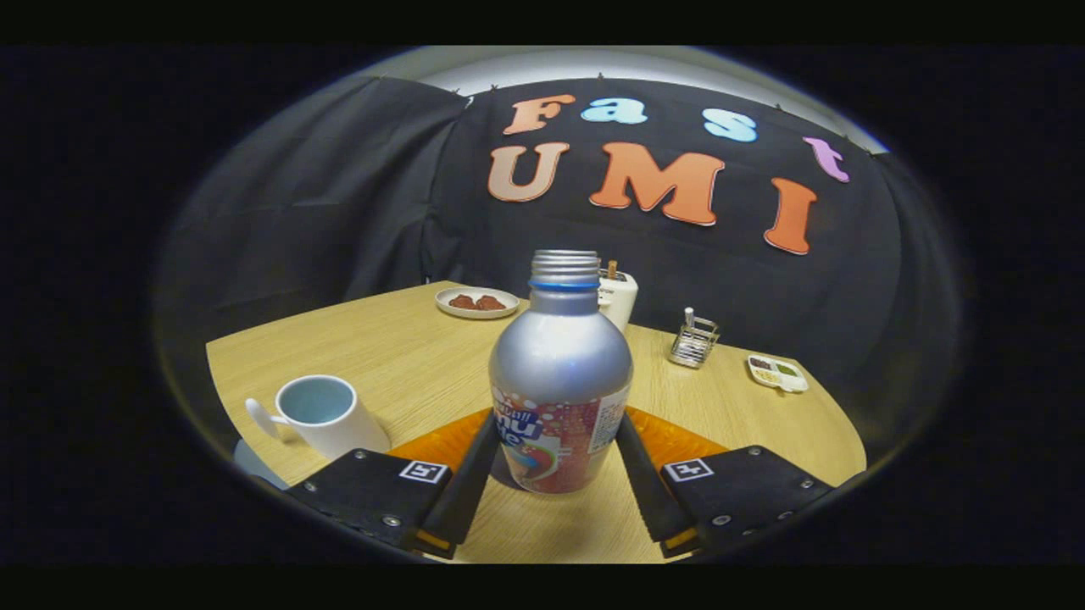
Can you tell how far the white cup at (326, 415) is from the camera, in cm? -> I'd say 16.9 cm.
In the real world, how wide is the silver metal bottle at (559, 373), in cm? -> 5.6 cm or so.
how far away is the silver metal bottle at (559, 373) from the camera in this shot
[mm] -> Its depth is about 93 mm.
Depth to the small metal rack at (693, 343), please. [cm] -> About 49.7 cm from the camera.
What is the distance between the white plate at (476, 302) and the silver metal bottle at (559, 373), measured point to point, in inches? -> The distance is about 24.2 in.
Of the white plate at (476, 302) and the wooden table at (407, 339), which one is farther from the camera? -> The white plate is more distant.
